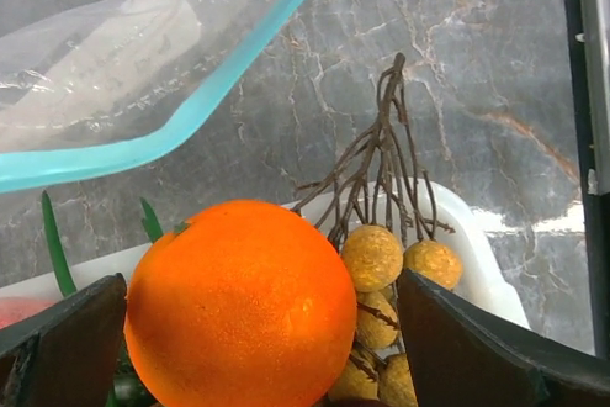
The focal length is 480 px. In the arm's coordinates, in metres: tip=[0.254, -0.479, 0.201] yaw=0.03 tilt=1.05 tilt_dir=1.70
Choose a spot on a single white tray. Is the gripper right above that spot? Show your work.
Single white tray: pixel (481, 252)
Spot straight below the gripper: (260, 285)
Error right in the image ~ 0.087 m
Error up in the image ~ 0.016 m
Image right, in the arm's axes = (cos(yaw), sin(yaw)) = (cos(0.03), sin(0.03)) = (1.000, 0.030)
Image up, in the arm's axes = (-sin(yaw), cos(yaw)) = (-0.030, 1.000)
Move = error right * image right + error up * image up = 0.087 * (1.000, 0.030) + 0.016 * (-0.030, 1.000) = (0.087, 0.019) m
Goal = tip + move = (0.254, -0.479) + (0.087, 0.019) = (0.341, -0.460) m
Length of the move = sqrt(0.087**2 + 0.019**2) = 0.089 m
Lined up (within 0.02 m)? 0.089 >= 0.02, so no
